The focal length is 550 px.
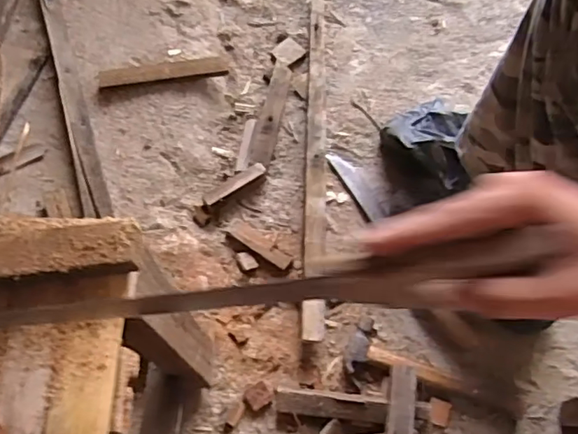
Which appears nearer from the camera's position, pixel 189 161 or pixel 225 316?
pixel 225 316

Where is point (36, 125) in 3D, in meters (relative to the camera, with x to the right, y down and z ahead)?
(-0.406, -0.148, 0.900)

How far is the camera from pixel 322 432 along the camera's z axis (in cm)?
72.8

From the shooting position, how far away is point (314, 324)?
29.75 inches

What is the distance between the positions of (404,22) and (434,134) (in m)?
0.330

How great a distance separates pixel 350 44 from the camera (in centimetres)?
100.1

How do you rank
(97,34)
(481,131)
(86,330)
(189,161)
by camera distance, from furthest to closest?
(97,34) → (189,161) → (481,131) → (86,330)

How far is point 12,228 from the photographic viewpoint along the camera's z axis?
386 millimetres

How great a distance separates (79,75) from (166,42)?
0.512 ft

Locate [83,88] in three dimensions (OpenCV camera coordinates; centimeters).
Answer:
(-33.7, -21.1, 91.7)

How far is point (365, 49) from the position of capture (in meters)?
0.999

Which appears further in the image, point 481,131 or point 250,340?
point 250,340

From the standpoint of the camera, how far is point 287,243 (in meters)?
0.838

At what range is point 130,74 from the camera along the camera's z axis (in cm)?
90.9

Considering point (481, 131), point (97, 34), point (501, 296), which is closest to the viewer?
point (501, 296)

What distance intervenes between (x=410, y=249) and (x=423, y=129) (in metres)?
0.584

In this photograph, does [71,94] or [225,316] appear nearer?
[225,316]

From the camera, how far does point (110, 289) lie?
1.227ft

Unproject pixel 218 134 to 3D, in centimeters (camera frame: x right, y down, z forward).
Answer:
(-11.6, -13.6, 91.9)

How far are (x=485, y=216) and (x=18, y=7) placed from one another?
39.24 inches

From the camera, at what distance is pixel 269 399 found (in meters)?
0.744

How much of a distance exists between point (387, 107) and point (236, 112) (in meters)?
0.259

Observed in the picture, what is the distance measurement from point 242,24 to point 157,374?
658mm
